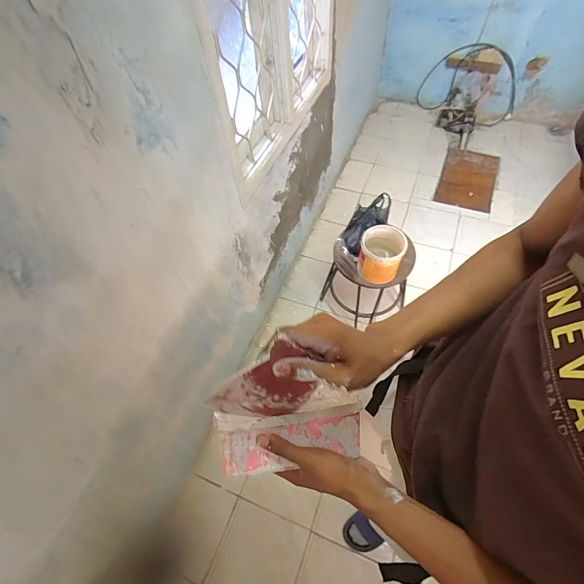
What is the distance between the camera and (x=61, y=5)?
480 millimetres

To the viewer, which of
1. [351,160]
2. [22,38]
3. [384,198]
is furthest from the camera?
[351,160]

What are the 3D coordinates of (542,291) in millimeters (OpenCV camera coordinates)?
(186, 0, 249)

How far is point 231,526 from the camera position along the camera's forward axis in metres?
1.227

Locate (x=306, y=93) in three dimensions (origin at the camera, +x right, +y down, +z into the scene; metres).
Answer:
(0.060, -0.830, 1.400)

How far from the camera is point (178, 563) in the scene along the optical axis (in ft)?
4.051

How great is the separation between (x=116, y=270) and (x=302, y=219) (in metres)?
1.230

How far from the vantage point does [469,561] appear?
0.312 m

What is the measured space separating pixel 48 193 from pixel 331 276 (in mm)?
1222

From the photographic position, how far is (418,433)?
0.410 m

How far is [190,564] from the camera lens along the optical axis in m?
1.252

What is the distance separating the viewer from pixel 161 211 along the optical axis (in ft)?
2.592

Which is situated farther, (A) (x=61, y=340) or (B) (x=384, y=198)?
(B) (x=384, y=198)

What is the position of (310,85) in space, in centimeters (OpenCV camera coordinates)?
(7.9, -88.5, 143.8)

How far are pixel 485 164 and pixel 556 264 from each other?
2.462 m

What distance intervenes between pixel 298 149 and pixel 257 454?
1325mm

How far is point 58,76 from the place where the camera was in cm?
48.9

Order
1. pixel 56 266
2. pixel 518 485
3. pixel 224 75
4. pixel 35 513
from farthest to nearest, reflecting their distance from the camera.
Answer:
pixel 224 75 → pixel 35 513 → pixel 56 266 → pixel 518 485

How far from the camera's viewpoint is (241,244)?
1208 millimetres

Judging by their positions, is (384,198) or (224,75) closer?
(224,75)

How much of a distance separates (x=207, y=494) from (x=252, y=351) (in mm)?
616

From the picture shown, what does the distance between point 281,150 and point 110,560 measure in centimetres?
150.1
